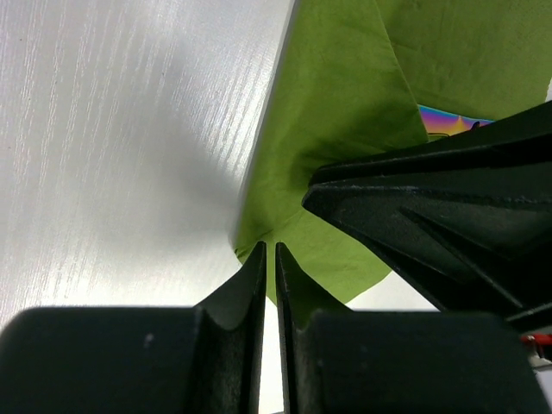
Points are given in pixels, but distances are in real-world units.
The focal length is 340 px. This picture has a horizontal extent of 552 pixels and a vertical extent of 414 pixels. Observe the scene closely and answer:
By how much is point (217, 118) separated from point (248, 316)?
0.260 feet

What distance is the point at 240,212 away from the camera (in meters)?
0.15

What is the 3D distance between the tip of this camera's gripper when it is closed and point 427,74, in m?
0.11

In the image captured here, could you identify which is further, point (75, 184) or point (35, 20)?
point (75, 184)

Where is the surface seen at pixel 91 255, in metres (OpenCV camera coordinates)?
(-0.072, 0.018, 0.131)

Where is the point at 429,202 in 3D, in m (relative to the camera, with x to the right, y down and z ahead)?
(0.047, -0.002, 0.105)

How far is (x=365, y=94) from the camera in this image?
0.14m

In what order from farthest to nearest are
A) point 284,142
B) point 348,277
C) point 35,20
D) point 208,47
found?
1. point 348,277
2. point 284,142
3. point 208,47
4. point 35,20

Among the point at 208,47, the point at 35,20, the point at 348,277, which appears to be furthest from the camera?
the point at 348,277

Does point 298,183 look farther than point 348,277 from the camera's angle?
No

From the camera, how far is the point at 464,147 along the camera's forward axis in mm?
109

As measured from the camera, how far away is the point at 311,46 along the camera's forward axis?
0.12m

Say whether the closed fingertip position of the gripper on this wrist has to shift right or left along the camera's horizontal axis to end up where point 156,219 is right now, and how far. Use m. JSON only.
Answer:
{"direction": "left", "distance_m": 0.045}

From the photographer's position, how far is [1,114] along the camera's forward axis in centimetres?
9.7

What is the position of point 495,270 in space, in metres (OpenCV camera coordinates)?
(0.071, 0.020, 0.108)

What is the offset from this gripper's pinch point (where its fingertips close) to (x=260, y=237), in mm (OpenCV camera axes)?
(-4, -5, 6)

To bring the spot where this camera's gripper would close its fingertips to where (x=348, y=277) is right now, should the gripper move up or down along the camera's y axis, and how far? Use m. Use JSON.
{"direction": "down", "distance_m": 0.021}

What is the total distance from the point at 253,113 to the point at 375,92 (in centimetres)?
5.0

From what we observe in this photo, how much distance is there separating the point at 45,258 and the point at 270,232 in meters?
0.09

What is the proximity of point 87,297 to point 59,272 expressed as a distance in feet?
0.06

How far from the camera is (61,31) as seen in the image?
9.3 cm

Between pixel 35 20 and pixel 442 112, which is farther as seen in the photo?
pixel 442 112

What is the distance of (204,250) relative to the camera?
154 mm

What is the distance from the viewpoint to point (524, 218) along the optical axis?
9.2cm

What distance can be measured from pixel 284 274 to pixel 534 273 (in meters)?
0.08

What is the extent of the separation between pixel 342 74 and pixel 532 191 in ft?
0.24

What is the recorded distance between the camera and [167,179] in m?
0.13
